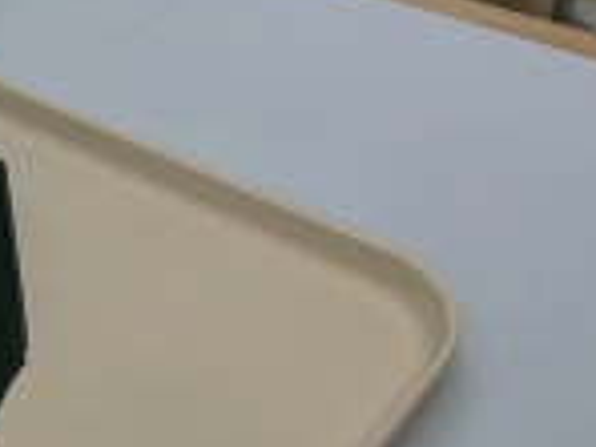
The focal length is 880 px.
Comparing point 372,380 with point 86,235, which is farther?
point 86,235

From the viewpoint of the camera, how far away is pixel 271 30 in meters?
0.43

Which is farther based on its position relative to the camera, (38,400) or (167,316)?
(167,316)

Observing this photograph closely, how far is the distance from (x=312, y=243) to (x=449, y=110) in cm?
12.8

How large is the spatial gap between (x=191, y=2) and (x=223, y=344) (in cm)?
26.6

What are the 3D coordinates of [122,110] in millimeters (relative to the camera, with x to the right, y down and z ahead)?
(-69, -45, 349)

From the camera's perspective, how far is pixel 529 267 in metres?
0.28

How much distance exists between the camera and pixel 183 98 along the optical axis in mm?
361

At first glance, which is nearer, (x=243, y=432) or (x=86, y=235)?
(x=243, y=432)

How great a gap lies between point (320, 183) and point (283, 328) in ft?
0.27

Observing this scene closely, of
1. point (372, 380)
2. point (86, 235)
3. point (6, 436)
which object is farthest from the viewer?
point (86, 235)

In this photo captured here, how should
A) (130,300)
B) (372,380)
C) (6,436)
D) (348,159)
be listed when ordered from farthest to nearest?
(348,159)
(130,300)
(372,380)
(6,436)

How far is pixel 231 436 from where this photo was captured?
211 millimetres

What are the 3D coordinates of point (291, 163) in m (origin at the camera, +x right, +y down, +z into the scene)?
(-0.002, -0.023, 0.323)

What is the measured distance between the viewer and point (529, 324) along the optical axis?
0.835 feet

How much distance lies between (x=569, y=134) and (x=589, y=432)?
0.547 ft

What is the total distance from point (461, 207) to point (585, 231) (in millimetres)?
43

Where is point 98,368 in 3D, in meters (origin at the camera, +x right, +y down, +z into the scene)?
(-0.050, 0.036, 0.227)

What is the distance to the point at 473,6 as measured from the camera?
0.53 meters

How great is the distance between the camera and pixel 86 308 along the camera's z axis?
246 mm

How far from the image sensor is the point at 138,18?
1.417 ft

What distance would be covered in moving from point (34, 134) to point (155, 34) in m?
0.12

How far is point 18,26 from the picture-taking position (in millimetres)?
415
